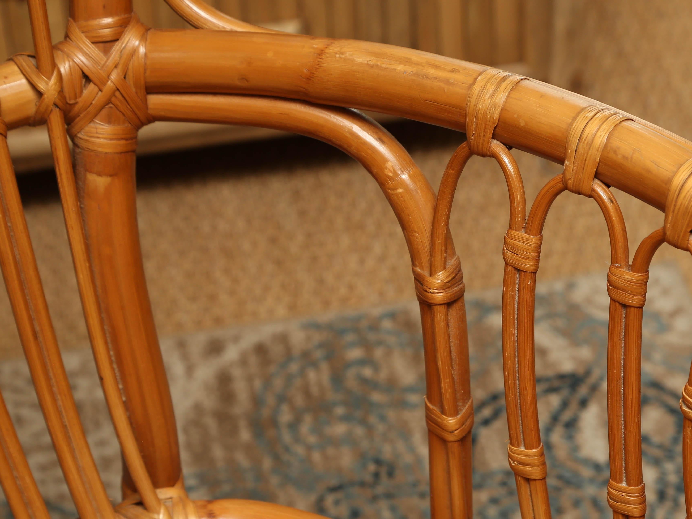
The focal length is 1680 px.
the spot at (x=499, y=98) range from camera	0.764 m
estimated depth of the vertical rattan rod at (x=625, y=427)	0.794 m
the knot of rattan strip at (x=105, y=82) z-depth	0.813 m
